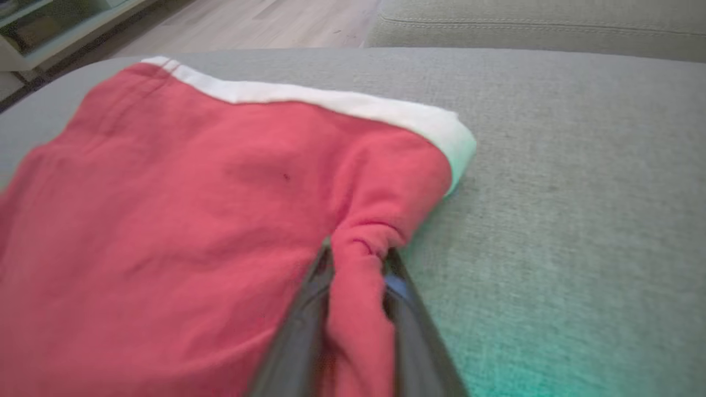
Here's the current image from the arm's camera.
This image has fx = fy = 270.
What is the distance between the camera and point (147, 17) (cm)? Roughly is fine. Close to 176 cm.
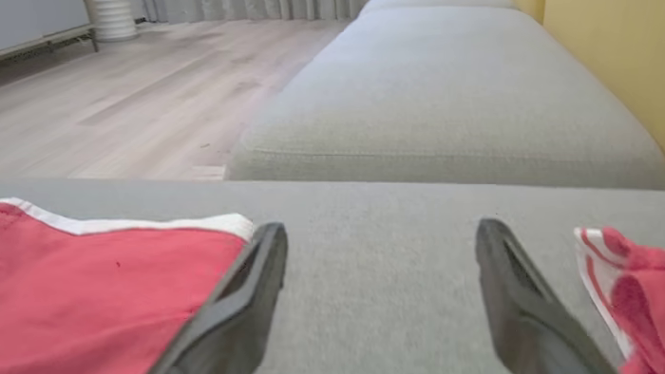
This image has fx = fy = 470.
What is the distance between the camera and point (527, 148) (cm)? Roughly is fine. Close to 53 cm.
